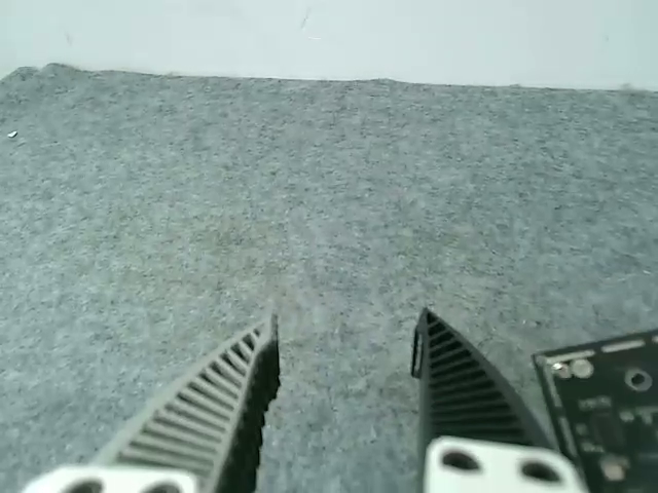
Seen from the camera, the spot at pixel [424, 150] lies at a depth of 322 mm.
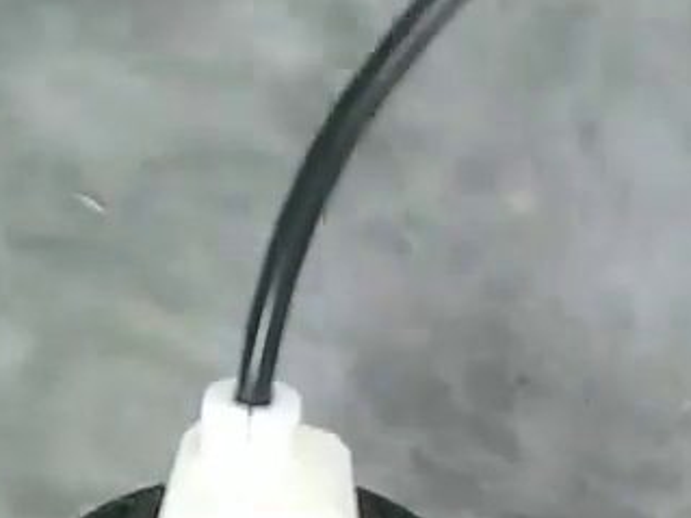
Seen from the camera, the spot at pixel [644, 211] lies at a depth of 151 mm.
